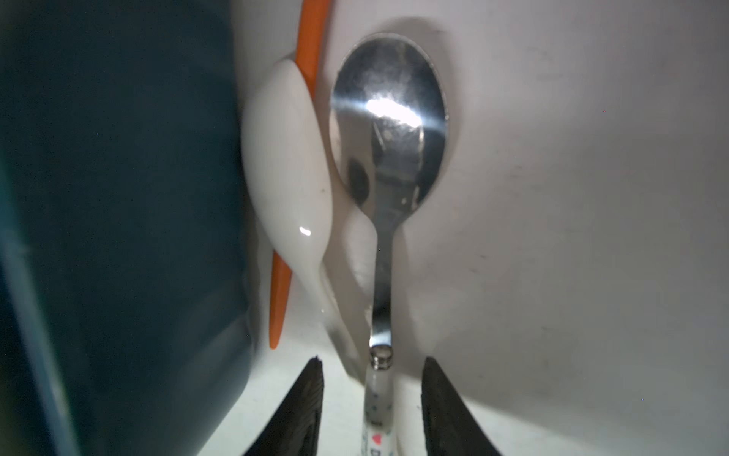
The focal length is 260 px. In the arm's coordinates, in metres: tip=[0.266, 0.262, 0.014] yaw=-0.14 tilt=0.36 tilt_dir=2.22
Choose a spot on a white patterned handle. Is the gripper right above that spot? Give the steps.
White patterned handle: at (379, 403)
Where the gripper would land: (365, 373)
Offset right in the image ≈ 0.006 m
Offset up in the image ≈ -0.006 m
Image right, in the arm's axes = (cos(yaw), sin(yaw)) = (cos(-0.14), sin(-0.14)) = (0.990, -0.140)
Image up, in the arm's axes = (-sin(yaw), cos(yaw)) = (0.140, 0.990)
Move = offset right × image right + offset up × image up = 0.006 × (0.990, -0.140) + (-0.006) × (0.140, 0.990) = (0.005, -0.007) m
Goal = tip + move = (0.266, 0.262) + (0.005, -0.007) = (0.271, 0.255) m
Distance to move = √(0.005² + (-0.007)²) = 0.009 m
Lined up (within 0.02 m)? 0.009 < 0.02, so yes
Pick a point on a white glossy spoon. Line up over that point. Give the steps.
White glossy spoon: at (287, 169)
Where the gripper would land: (365, 373)
Offset right in the image ≈ -0.022 m
Offset up in the image ≈ 0.070 m
Image right, in the arm's axes = (cos(yaw), sin(yaw)) = (cos(-0.14), sin(-0.14)) = (0.990, -0.140)
Image up, in the arm's axes = (-sin(yaw), cos(yaw)) = (0.140, 0.990)
Move = offset right × image right + offset up × image up = -0.022 × (0.990, -0.140) + 0.070 × (0.140, 0.990) = (-0.012, 0.072) m
Goal = tip + move = (0.266, 0.262) + (-0.012, 0.072) = (0.254, 0.334) m
Distance to move = √((-0.012)² + 0.072²) = 0.073 m
Lined up already (within 0.02 m)? 0.073 ≥ 0.02, so no
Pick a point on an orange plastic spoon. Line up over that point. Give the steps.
Orange plastic spoon: at (311, 40)
Where the gripper would land: (365, 373)
Offset right in the image ≈ -0.016 m
Offset up in the image ≈ 0.104 m
Image right, in the arm's axes = (cos(yaw), sin(yaw)) = (cos(-0.14), sin(-0.14)) = (0.990, -0.140)
Image up, in the arm's axes = (-sin(yaw), cos(yaw)) = (0.140, 0.990)
Move = offset right × image right + offset up × image up = -0.016 × (0.990, -0.140) + 0.104 × (0.140, 0.990) = (-0.001, 0.105) m
Goal = tip + move = (0.266, 0.262) + (-0.001, 0.105) = (0.265, 0.367) m
Distance to move = √((-0.001)² + 0.105²) = 0.105 m
Lined up already (within 0.02 m)? 0.105 ≥ 0.02, so no
